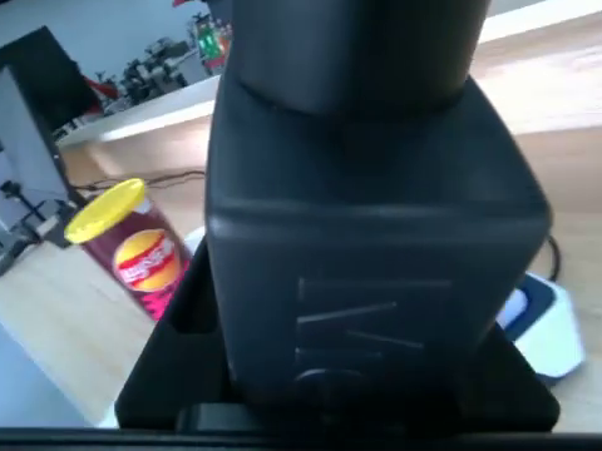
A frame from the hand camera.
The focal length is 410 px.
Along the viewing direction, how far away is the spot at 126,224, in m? 0.292
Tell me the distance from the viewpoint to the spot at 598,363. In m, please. 0.280
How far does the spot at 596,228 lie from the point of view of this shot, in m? 0.362
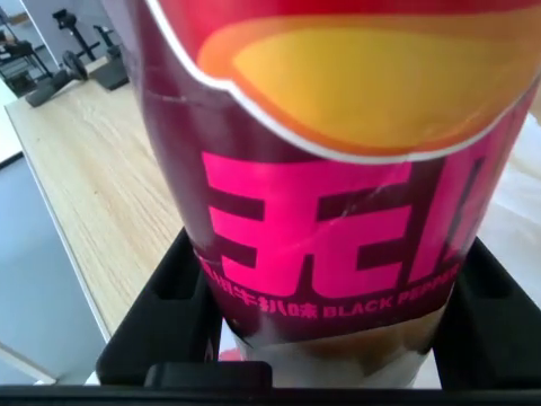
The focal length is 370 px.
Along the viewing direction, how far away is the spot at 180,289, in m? 0.089
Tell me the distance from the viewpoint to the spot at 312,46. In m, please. 0.041
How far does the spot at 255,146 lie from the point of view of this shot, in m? 0.050
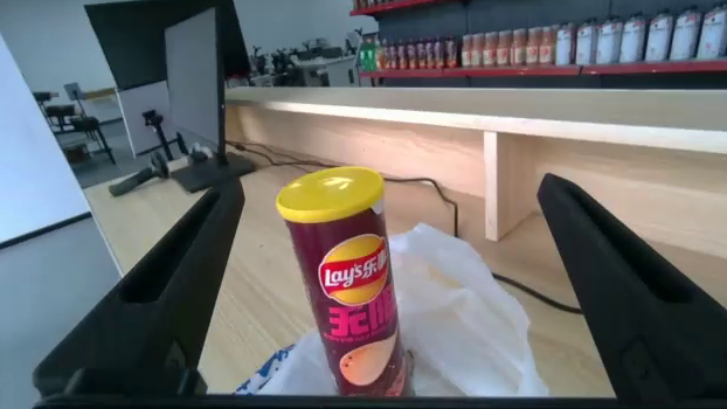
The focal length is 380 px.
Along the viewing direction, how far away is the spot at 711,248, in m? 0.396
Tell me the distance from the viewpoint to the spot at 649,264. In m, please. 0.083
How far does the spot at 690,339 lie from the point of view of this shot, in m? 0.066
